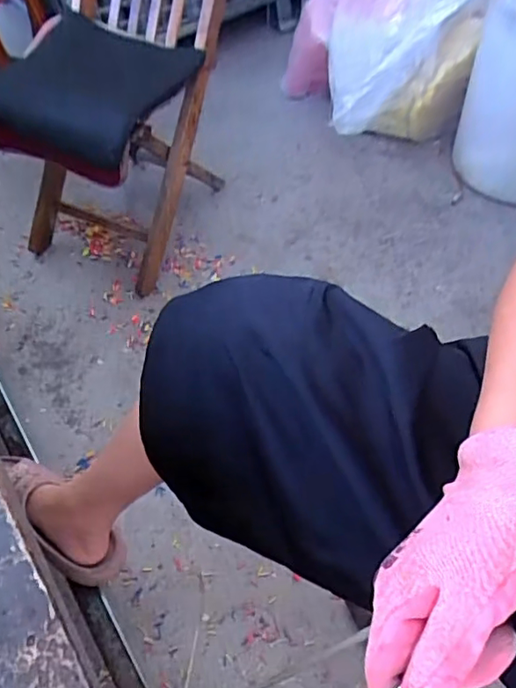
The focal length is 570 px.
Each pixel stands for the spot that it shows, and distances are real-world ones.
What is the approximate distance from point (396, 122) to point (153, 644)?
1.247 metres

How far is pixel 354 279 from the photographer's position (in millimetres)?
1237

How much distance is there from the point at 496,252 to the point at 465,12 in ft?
1.785

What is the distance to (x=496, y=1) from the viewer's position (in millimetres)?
1108

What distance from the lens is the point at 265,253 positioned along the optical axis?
1261 mm

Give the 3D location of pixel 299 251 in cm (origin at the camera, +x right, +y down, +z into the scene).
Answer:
(8.9, -20.1, 127.0)

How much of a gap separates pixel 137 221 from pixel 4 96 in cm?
38.9

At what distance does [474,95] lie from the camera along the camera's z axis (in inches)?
50.37

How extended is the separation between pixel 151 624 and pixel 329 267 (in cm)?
78.8

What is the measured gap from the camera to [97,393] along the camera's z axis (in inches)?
41.81

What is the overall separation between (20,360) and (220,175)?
0.617 m

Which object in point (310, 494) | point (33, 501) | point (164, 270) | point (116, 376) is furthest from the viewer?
point (164, 270)

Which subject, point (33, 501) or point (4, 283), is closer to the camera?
point (33, 501)

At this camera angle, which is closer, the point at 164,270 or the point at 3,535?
the point at 3,535

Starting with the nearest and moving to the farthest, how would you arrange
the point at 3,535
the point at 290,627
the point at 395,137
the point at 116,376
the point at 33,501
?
the point at 3,535
the point at 33,501
the point at 290,627
the point at 116,376
the point at 395,137

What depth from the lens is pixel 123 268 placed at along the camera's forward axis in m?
1.266

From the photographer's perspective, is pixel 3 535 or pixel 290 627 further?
pixel 290 627

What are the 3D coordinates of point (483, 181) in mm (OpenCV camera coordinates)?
(504, -361, 1341)

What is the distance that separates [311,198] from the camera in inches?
53.38

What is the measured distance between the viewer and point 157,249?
121.4 cm

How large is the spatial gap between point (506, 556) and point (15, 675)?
0.271 m

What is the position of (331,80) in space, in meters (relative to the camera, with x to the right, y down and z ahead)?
(0.169, -0.610, 1.383)

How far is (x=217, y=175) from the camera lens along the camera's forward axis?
1340 mm
